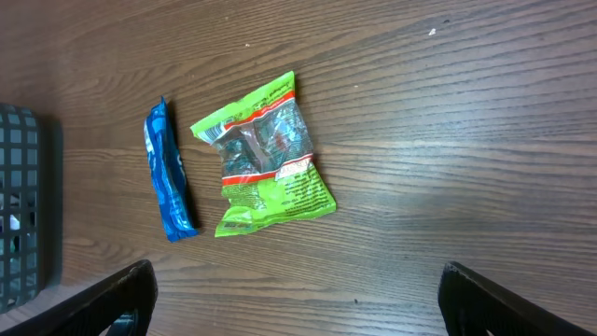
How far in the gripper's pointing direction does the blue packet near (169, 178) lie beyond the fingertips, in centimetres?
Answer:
About 28.4 centimetres, forward only.
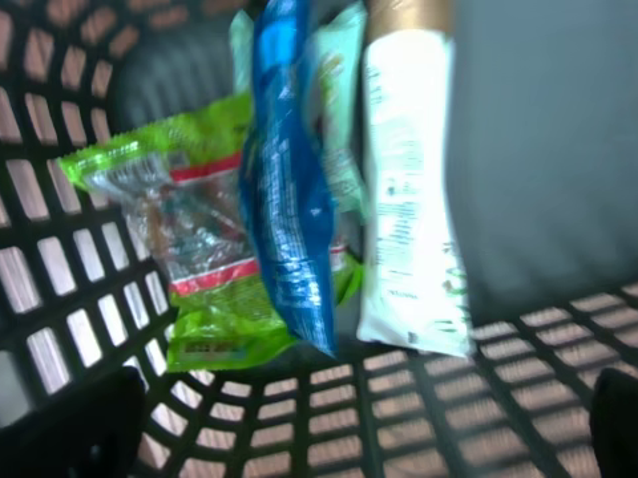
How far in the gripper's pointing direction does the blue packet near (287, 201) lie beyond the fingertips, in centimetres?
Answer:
About 11.7 centimetres, forward only.
